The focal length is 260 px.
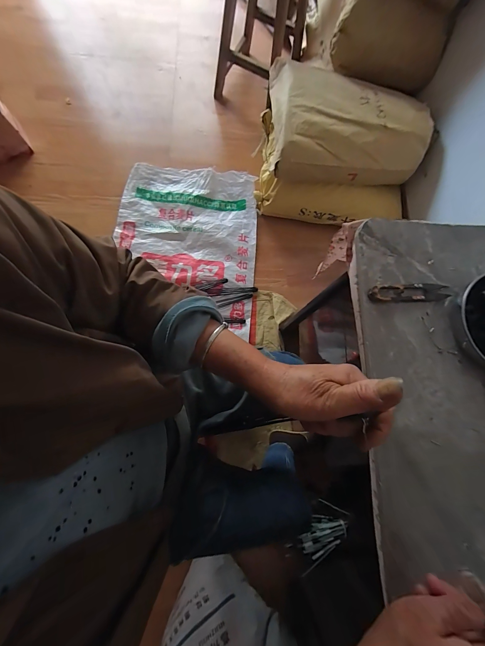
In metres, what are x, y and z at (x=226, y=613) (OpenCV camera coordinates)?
(-0.047, 0.870, 0.783)

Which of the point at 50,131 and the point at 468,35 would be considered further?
the point at 50,131

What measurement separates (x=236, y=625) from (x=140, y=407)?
3.202ft

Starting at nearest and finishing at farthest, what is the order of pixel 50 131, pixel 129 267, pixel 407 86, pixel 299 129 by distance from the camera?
pixel 129 267, pixel 299 129, pixel 407 86, pixel 50 131

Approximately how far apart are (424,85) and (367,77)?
0.275m

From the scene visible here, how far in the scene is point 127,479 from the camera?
258 millimetres

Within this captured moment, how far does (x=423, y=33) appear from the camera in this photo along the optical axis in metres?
0.971

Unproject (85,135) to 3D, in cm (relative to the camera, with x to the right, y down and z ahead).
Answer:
(-80.4, -95.6, 133.6)

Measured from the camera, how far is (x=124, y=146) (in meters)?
1.358

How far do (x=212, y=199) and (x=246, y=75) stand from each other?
781 mm

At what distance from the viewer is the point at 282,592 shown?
2.873 ft

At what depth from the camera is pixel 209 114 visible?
1362 millimetres

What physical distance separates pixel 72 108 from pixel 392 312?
70.80 inches

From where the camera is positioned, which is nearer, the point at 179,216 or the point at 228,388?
the point at 228,388

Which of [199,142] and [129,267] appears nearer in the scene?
[129,267]

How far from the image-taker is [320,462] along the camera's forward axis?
3.224ft

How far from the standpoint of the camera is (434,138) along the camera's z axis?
103.8cm

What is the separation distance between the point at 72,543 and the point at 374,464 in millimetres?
321

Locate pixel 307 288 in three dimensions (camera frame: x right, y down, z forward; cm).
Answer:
(29.5, -15.5, 118.6)

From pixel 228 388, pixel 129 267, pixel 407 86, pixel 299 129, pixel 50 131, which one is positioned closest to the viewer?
pixel 129 267

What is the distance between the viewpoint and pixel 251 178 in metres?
1.245

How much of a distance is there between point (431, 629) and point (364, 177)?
4.125 ft

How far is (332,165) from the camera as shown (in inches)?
39.18
